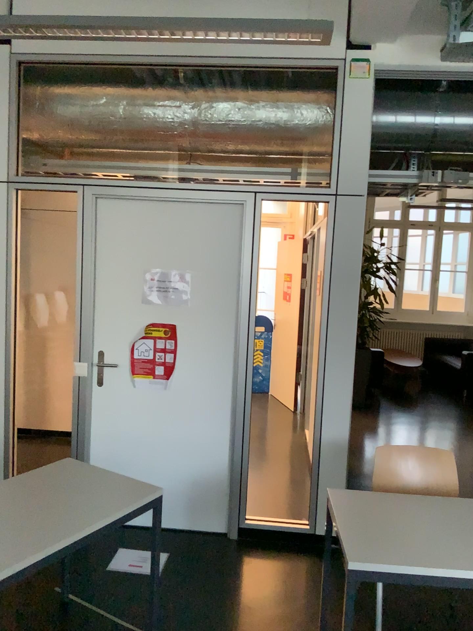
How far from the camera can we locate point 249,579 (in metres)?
2.84

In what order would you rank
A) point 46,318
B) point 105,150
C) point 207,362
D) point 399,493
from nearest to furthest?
point 399,493
point 207,362
point 105,150
point 46,318

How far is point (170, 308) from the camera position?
10.7ft

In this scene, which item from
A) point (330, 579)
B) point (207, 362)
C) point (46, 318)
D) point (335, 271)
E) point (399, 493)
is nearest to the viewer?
point (330, 579)

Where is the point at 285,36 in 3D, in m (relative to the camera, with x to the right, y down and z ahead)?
(0.21, -1.14, 2.21)

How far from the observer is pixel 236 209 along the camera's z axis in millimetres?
3176

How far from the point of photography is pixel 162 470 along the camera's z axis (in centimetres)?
335

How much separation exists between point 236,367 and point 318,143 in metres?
1.56

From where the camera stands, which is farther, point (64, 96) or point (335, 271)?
point (64, 96)

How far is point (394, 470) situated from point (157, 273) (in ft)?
5.77

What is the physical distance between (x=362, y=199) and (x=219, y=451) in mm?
1778

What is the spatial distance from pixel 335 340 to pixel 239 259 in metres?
0.75

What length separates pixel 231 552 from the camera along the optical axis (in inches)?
122

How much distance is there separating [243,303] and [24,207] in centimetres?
238

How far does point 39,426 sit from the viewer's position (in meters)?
4.91

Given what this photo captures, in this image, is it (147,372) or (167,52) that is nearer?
(167,52)

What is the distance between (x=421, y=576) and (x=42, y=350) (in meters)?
3.96

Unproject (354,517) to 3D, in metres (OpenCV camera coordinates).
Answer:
(0.46, 0.81, 2.04)

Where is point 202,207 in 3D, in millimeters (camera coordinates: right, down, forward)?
(-204, -619, 3197)

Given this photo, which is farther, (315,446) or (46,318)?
(46,318)

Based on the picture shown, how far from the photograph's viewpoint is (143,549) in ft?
9.90

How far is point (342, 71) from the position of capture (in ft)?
9.74

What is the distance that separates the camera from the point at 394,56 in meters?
2.95
